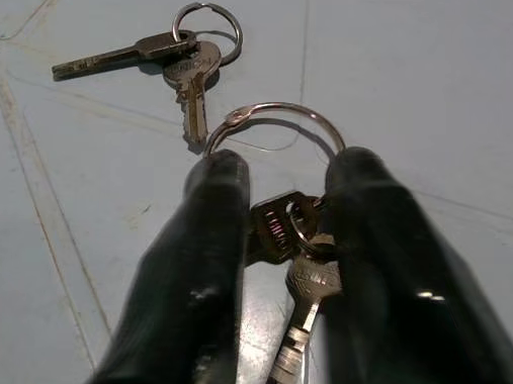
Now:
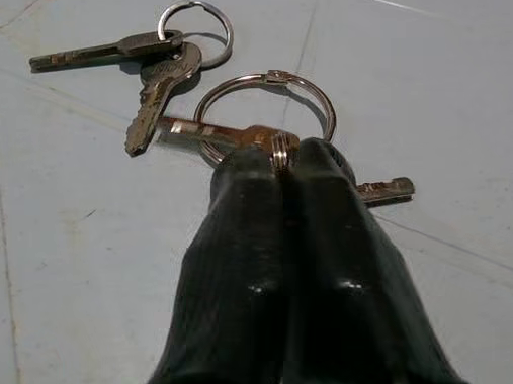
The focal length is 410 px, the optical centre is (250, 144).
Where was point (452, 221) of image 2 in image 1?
[461, 185]
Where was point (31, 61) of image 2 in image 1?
[54, 69]
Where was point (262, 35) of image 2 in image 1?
[265, 30]
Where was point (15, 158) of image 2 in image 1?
[61, 164]
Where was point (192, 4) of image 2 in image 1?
[200, 6]
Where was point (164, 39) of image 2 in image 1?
[180, 40]
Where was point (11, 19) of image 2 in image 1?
[19, 29]
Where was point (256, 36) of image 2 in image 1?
[260, 32]
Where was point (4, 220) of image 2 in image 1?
[67, 223]
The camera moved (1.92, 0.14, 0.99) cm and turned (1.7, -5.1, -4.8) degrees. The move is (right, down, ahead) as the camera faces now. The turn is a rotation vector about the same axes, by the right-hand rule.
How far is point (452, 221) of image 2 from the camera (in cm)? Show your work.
Same point in image 1: (461, 185)
Lens distortion: small
Corrected for the turn = (461, 185) rotated by (-1.7, 5.1, 4.8) degrees = (505, 220)
Shift in x = 505 - 452 = 53 px
Pixels from centre = 505 - 250 = 255 px
Depth = (focal length * move right - pixels from centre * move ahead) / shift = (410 * 1.92 - 255 * 0.99) / 53 = (787.2 - 252.45) / 53 = 534.75 / 53 = 10.1 cm
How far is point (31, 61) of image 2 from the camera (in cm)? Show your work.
Same point in image 1: (54, 69)
Lens distortion: small
Corrected for the turn = (54, 69) rotated by (-1.7, 5.1, 4.8) degrees = (104, 70)
Shift in x = 104 - 31 = 73 px
Pixels from centre = 104 - 250 = -146 px
Depth = (focal length * move right - pixels from centre * move ahead) / shift = (410 * 1.92 - (-146) * 0.99) / 73 = (787.2 - (-144.54)) / 73 = 931.74 / 73 = 12.8 cm
